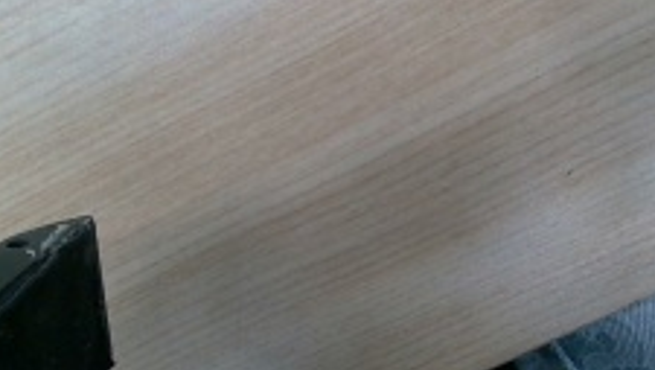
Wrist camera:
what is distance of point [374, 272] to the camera 12.1 cm
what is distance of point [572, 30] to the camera 10.9 cm
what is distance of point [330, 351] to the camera 12.5 cm
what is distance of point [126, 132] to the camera 11.7 cm
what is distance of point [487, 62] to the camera 11.1 cm
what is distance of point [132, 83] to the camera 11.4 cm
